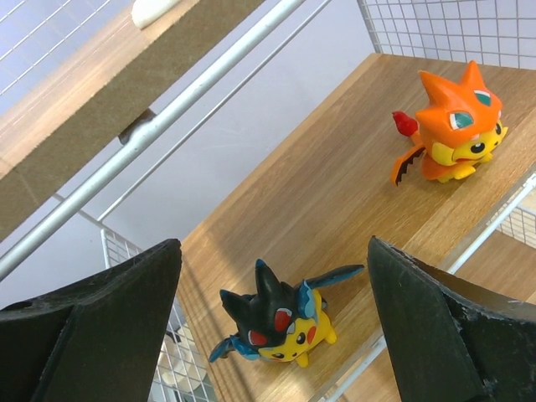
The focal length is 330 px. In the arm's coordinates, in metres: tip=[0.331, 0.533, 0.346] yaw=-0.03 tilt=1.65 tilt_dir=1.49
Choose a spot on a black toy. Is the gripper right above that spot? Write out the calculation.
Black toy: pixel (276, 322)
Spot straight below the gripper: (309, 285)
Gap right in the image ≈ -0.015 m
Gap up in the image ≈ -0.020 m
Image right, in the arm's axes = (cos(yaw), sin(yaw)) = (cos(-0.03), sin(-0.03)) = (1.000, -0.030)
Image up, in the arm's axes = (-sin(yaw), cos(yaw)) = (0.030, 1.000)
Move = gap right × image right + gap up × image up = -0.015 × (1.000, -0.030) + (-0.020) × (0.030, 1.000) = (-0.016, -0.020) m
Goal = tip + move = (0.331, 0.533) + (-0.016, -0.020) = (0.315, 0.513) m
Distance to move = √((-0.016)² + (-0.020)²) = 0.026 m
Lined up (within 0.02 m)? 0.026 ≥ 0.02, so no
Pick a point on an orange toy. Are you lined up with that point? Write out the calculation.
Orange toy: pixel (453, 134)
Spot straight below the gripper: (309, 285)
Gap right in the image ≈ 0.095 m
Gap up in the image ≈ 0.060 m
Image right, in the arm's axes = (cos(yaw), sin(yaw)) = (cos(-0.03), sin(-0.03)) = (1.000, -0.030)
Image up, in the arm's axes = (-sin(yaw), cos(yaw)) = (0.030, 1.000)
Move = gap right × image right + gap up × image up = 0.095 × (1.000, -0.030) + 0.060 × (0.030, 1.000) = (0.097, 0.057) m
Goal = tip + move = (0.331, 0.533) + (0.097, 0.057) = (0.428, 0.590) m
Distance to move = √(0.097² + 0.057²) = 0.113 m
Lined up (within 0.02 m)? 0.113 ≥ 0.02, so no
